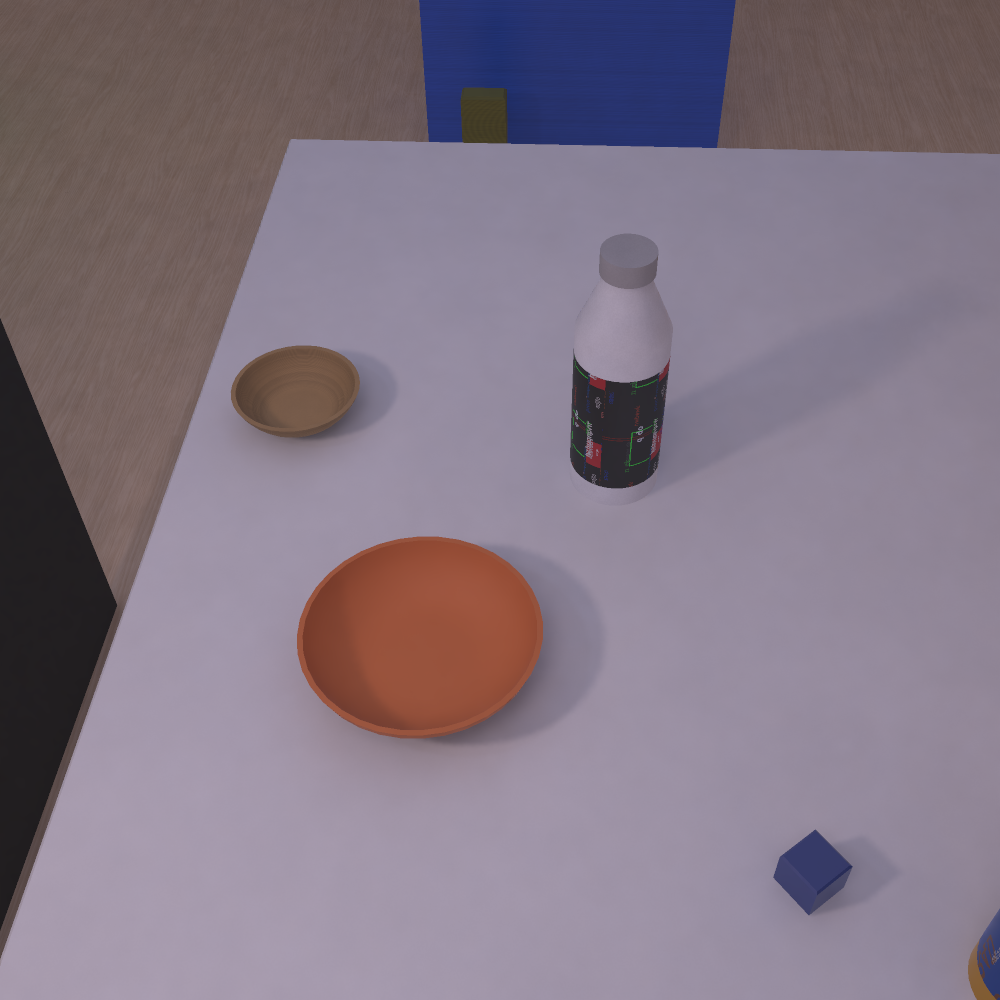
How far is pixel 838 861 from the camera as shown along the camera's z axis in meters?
0.542

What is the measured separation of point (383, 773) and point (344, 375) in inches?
11.24

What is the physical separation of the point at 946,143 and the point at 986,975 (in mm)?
2027

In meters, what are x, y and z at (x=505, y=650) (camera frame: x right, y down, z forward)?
(0.003, 0.080, 0.641)

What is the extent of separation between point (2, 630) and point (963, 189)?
98.6cm

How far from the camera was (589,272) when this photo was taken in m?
0.879

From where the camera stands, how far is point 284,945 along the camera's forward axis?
54.4 centimetres

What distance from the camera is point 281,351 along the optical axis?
79.0 cm

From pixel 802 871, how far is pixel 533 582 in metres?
0.220

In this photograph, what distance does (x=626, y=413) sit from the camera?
66.7 centimetres

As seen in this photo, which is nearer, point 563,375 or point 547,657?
point 547,657

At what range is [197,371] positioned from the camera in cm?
183.8

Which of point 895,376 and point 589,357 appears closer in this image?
point 589,357

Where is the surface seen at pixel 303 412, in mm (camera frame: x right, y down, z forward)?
(-126, -56, 777)

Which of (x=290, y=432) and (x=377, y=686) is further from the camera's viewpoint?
(x=290, y=432)

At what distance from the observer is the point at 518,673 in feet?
2.033

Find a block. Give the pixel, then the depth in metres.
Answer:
[812,872], 0.539 metres

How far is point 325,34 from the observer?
2573 millimetres
